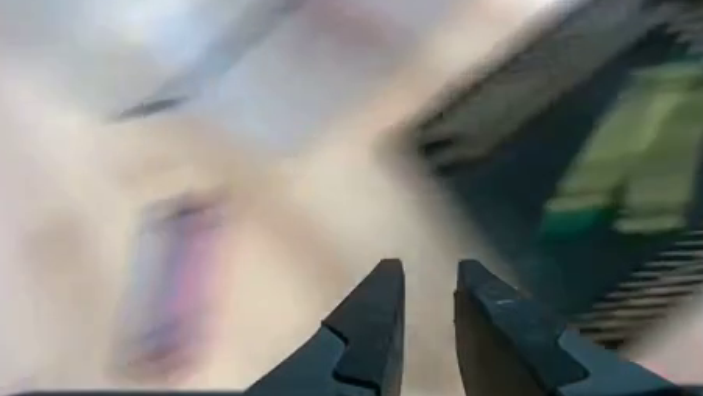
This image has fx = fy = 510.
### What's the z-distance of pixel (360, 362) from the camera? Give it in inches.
Depth: 2.5in.

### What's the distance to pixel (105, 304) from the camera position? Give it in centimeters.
I'd say 28.6cm.

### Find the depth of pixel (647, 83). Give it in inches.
Its depth is about 8.7in.

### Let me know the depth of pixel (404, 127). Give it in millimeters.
Looks like 258mm.

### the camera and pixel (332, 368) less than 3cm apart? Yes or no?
No.

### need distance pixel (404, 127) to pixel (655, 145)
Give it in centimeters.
The distance is about 11.6cm.

